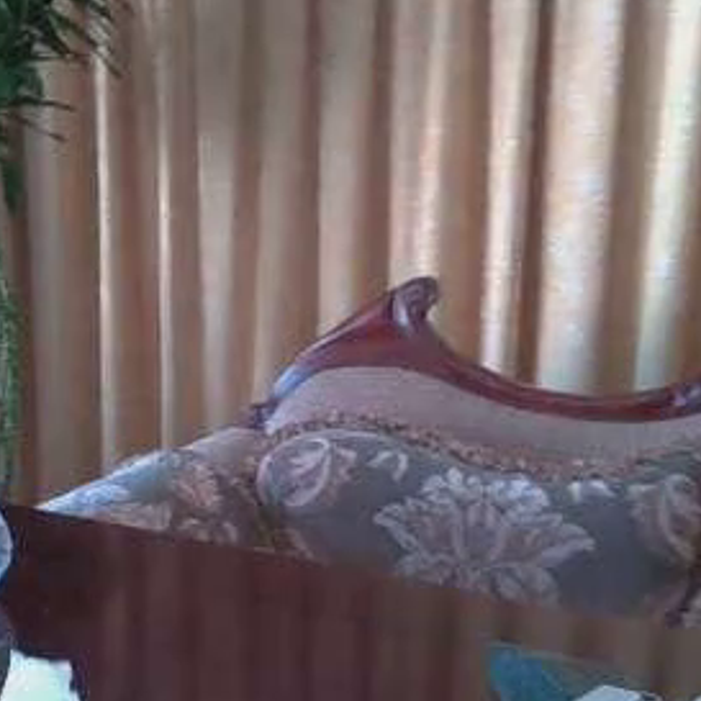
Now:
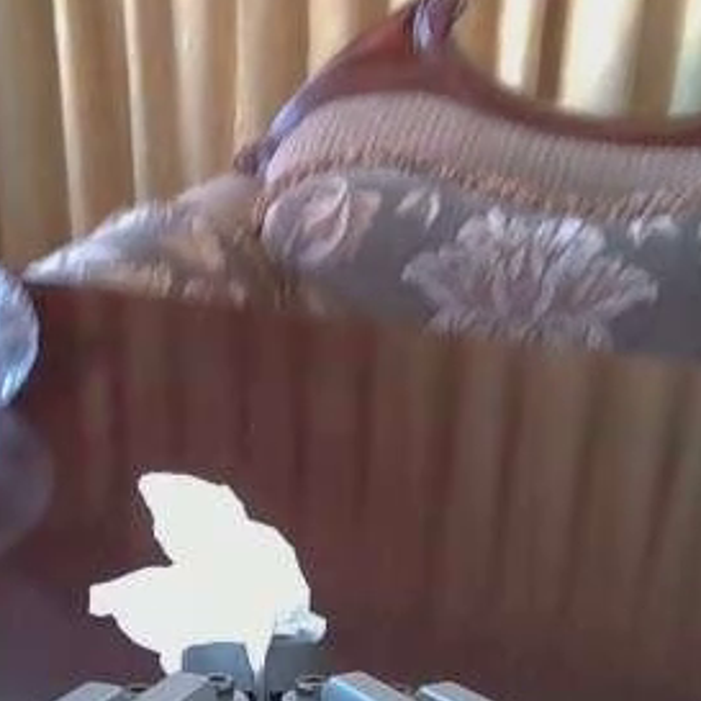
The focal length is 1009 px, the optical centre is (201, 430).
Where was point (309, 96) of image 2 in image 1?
[307, 364]
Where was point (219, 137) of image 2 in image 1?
[239, 390]
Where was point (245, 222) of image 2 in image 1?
[241, 469]
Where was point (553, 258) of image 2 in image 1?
[504, 511]
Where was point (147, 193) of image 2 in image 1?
[169, 438]
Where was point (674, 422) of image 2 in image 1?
[427, 624]
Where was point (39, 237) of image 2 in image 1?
[74, 473]
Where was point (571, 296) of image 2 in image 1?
[520, 545]
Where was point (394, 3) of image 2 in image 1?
[391, 287]
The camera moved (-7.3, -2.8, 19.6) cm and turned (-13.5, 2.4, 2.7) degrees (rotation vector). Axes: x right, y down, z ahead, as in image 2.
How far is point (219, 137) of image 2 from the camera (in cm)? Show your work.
In image 1: (239, 390)
Lens distortion: small
With the camera's turn undone = (239, 390) rotated by (13.5, -2.4, -2.7) degrees = (189, 144)
Shift in x = 189 - 219 = -30 px
Pixels from centre = 189 - 201 = -12 px
Depth = (focal length × move right - pixels from centre × move ahead) / shift = (1009 × (-7.3) - (-12) × 19.6) / (-30) = (-7365.7 - (-235.2)) / (-30) = -7130.5 / (-30) = 237.7 cm
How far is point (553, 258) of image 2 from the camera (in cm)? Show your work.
In image 1: (504, 511)
Lens distortion: small
With the camera's turn undone = (504, 511) rotated by (13.5, -2.4, -2.7) degrees = (459, 259)
Shift in x = 459 - 553 = -94 px
Pixels from centre = 459 - 201 = 258 px
Depth = (focal length × move right - pixels from centre × move ahead) / shift = (1009 × (-7.3) - 258 × 19.6) / (-94) = (-7365.7 - 5056.8) / (-94) = -12422.5 / (-94) = 132.2 cm
